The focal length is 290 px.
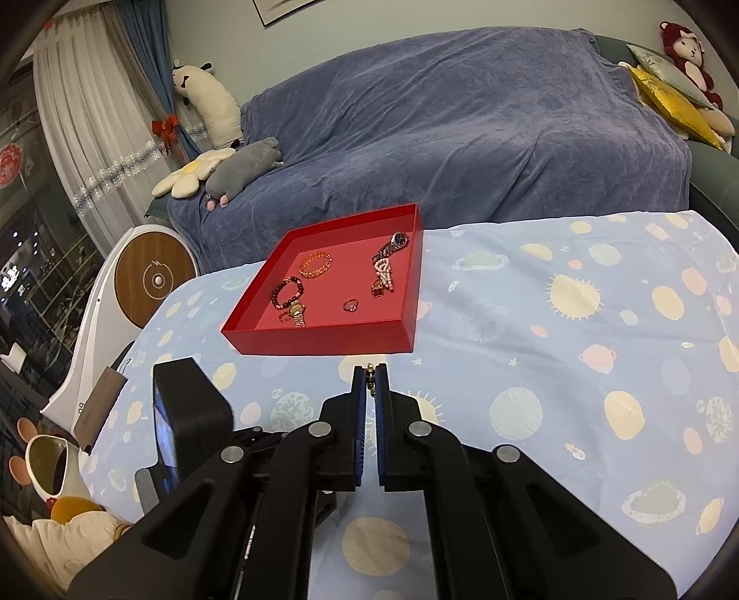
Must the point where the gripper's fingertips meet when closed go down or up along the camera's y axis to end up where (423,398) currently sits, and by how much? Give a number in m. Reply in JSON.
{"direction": "down", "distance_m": 0.052}

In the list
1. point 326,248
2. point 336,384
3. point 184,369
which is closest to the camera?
point 184,369

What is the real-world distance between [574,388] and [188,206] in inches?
59.41

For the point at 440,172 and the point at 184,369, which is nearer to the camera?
the point at 184,369

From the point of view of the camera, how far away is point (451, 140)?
2.555 ft

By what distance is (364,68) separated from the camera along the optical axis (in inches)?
41.11

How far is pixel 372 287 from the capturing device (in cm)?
37.3

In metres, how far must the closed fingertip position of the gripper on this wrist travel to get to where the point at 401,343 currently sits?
0.147

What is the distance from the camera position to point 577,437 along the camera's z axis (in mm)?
160

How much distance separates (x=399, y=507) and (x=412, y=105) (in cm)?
126.8

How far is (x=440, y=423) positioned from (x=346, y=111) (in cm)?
130.4

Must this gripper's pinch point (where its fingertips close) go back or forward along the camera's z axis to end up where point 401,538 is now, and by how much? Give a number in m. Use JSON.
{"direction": "forward", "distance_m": 0.024}

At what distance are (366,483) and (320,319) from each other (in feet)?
0.718

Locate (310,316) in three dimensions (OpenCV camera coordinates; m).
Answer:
(-0.080, 0.022, 0.376)

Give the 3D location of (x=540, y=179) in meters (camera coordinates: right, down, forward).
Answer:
(0.501, -0.355, 0.675)

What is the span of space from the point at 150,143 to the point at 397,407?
1.959 meters

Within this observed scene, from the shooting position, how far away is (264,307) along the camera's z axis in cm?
42.0

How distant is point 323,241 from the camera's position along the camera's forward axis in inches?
19.49

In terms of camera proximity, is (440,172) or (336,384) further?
(440,172)

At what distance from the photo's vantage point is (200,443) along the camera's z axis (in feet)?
0.299

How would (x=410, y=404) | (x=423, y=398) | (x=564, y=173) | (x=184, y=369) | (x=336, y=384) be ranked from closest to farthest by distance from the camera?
(x=410, y=404) → (x=184, y=369) → (x=423, y=398) → (x=336, y=384) → (x=564, y=173)

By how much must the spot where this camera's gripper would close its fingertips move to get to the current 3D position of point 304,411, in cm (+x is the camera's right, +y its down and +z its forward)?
(-6.8, 7.7, 13.8)

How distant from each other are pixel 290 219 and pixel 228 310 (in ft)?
2.044

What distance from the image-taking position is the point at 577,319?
0.234m

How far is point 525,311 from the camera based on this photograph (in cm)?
26.5

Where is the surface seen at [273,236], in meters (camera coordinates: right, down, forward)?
(-0.377, -0.249, 1.055)

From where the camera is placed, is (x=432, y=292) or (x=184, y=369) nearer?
(x=184, y=369)
